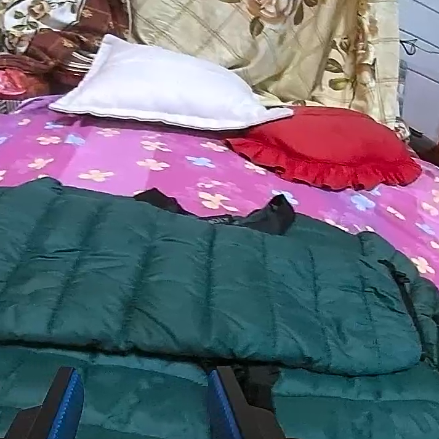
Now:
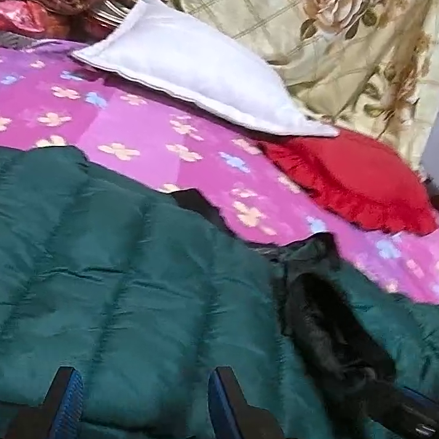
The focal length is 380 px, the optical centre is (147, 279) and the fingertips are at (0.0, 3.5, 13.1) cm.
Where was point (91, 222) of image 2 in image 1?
[58, 223]
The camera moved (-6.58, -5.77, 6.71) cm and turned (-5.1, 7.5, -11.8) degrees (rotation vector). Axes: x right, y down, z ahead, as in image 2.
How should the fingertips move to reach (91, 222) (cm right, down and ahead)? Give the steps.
Same point in image 1: (58, 223)
Lens distortion: small
Corrected for the turn = (58, 223) rotated by (5.1, -7.5, 11.8) degrees = (20, 162)
Disparity in x = 20 - 91 = -71 px
Pixels from centre = 20 - 147 = -127 px
Depth = (focal length · move right - pixels from centre · move ahead) / disparity = (380 · (-6.58) - (-127) · 6.71) / (-71) = (-2500.4 - (-852.17)) / (-71) = -1648.23 / (-71) = 23.2 cm
Right of the camera = (x - centre x) · depth / focal length = (91 - 147) · 23.2 / 380 = -3.4 cm
Down from the camera = (y - centre y) · depth / focal length = (222 - 279) · 23.2 / 380 = -3.5 cm
From the fingertips = (right, down, depth) - fingertips = (-3.4, -3.5, 23.2) - (0.0, 3.5, 13.1) = (-3.4, -7.0, 10.1) cm
Between the fingers? no
